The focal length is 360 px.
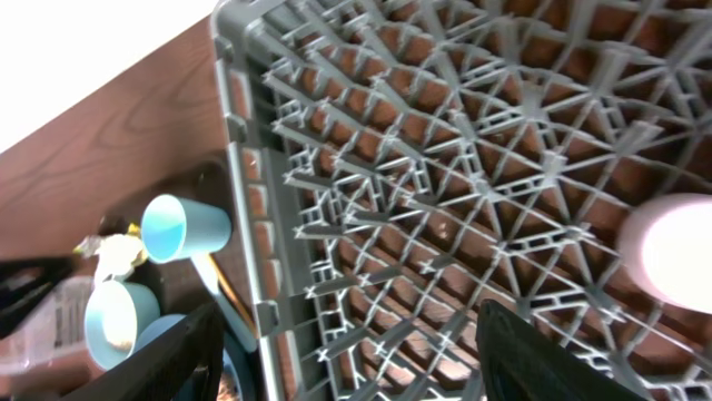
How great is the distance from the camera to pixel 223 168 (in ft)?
1.616

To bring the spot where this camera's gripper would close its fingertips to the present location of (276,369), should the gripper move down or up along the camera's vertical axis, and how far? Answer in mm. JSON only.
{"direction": "down", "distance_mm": 117}

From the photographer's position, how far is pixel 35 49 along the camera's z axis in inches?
21.23

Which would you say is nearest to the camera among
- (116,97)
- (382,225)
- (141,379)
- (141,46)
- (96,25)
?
(141,379)

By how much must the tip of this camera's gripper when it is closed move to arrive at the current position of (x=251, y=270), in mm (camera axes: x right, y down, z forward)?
(-93, 31, 240)

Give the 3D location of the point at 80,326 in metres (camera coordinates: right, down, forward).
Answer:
(-0.425, 0.200, 0.558)

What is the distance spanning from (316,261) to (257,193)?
10.0 cm

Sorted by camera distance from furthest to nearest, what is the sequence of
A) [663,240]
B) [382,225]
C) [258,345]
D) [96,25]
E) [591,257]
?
[96,25] > [258,345] > [382,225] > [591,257] > [663,240]

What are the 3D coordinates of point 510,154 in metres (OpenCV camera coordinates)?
(0.141, -0.040, 0.321)

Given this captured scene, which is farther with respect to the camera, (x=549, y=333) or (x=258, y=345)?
(x=258, y=345)

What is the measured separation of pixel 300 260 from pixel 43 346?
428 millimetres

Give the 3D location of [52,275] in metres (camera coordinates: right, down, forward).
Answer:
(-0.286, 0.073, 0.340)

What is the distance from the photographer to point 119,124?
61.6 centimetres

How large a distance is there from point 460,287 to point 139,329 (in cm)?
41.9

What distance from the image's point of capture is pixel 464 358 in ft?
1.095

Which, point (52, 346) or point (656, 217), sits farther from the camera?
point (52, 346)

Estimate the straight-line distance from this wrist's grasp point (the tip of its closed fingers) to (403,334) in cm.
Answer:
24.3

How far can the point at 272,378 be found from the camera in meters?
0.316

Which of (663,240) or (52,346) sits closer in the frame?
(663,240)

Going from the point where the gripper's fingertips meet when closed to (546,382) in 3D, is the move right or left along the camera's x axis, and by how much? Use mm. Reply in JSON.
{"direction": "right", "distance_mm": 38}

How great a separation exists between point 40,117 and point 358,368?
2.581 ft

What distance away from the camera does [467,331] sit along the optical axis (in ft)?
1.086

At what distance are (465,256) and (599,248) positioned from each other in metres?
0.107

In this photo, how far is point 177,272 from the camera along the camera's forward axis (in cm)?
51.4

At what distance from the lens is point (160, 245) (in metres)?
0.433

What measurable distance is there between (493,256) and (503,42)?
0.197m

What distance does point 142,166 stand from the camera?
1.891 ft
